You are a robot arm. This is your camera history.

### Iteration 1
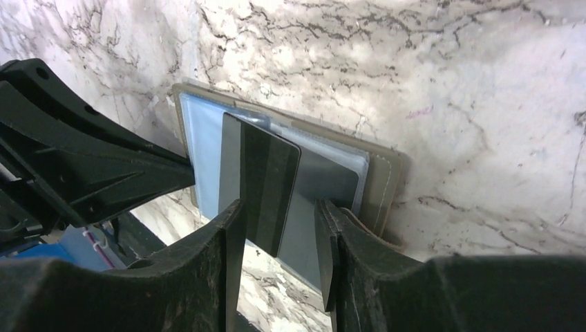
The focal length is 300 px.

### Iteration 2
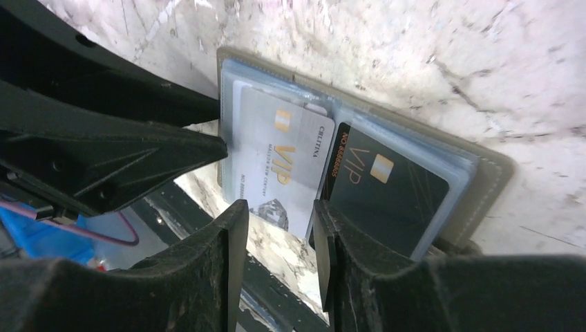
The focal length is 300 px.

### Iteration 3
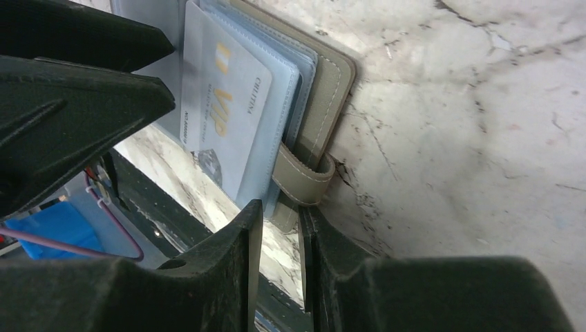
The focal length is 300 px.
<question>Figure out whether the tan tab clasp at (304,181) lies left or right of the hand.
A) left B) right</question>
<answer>B</answer>
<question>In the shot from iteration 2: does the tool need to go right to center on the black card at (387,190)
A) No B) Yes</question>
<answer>B</answer>
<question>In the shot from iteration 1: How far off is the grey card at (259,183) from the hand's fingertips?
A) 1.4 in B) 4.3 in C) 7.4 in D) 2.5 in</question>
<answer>A</answer>
